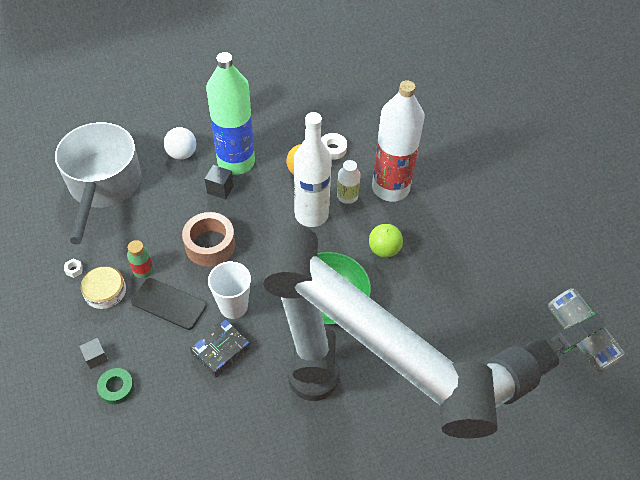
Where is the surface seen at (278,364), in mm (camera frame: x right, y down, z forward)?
(-81, 242, 1391)

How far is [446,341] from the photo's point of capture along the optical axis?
142.6 centimetres

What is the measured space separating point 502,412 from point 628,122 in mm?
859

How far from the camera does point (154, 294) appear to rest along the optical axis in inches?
57.61

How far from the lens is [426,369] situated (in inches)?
37.86

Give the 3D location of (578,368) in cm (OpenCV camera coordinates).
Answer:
(50.5, 25.1, 139.9)

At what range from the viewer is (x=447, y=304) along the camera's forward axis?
147.4 cm

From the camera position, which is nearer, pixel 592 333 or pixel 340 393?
pixel 592 333

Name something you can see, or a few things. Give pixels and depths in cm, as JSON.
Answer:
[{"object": "nut", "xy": [71, 265], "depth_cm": 150.0}]

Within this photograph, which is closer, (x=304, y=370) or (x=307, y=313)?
(x=307, y=313)

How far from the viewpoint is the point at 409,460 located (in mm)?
1291

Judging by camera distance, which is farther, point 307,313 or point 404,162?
point 404,162

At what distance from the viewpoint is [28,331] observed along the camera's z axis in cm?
142.0

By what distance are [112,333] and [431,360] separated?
28.48 inches

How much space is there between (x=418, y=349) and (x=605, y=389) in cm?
59.6

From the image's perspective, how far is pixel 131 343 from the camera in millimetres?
1410

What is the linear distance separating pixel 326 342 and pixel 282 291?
0.794 ft

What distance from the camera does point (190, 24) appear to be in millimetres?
1947
